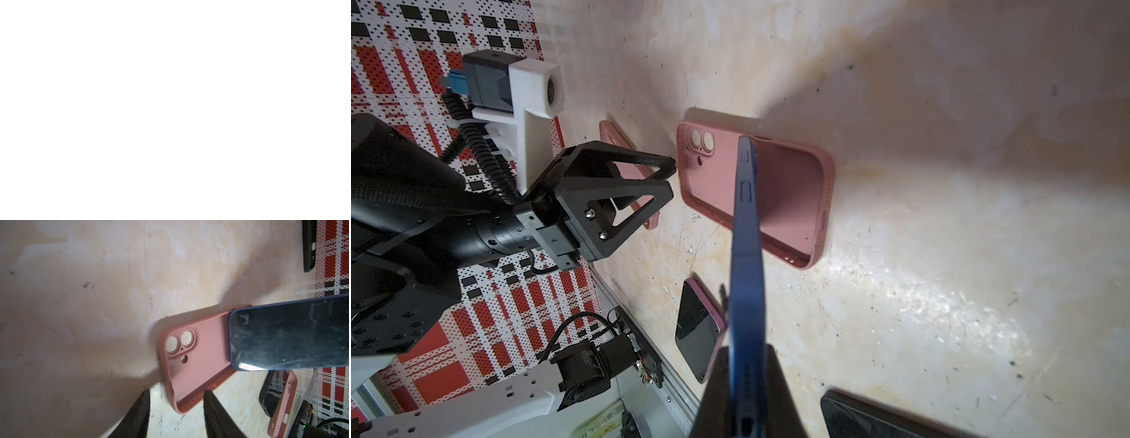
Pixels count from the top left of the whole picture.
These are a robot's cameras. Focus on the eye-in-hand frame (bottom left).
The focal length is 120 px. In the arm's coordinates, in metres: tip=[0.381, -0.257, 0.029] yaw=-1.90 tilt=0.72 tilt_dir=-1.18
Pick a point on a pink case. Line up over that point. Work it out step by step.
Pink case: at (198, 363)
Going straight down, the gripper lands at: (166, 389)
Gap right in the picture ≈ 0.041 m
Gap up in the picture ≈ 0.014 m
Picture right, in the arm's axes = (cos(yaw), sin(yaw)) = (cos(-1.90), sin(-1.90)) = (-0.323, -0.946)
Picture up, in the arm's axes = (-sin(yaw), cos(yaw)) = (0.946, -0.323)
Move = gap right × picture right + gap up × picture up = 0.041 × (-0.323, -0.946) + 0.014 × (0.946, -0.323) = (0.000, -0.043) m
Goal = tip + move = (0.381, -0.257) + (0.000, -0.043) = (0.381, -0.300) m
Distance to move = √(0.000² + (-0.043)²) = 0.043 m
Lined up already (within 0.02 m)? 0.043 ≥ 0.02, so no
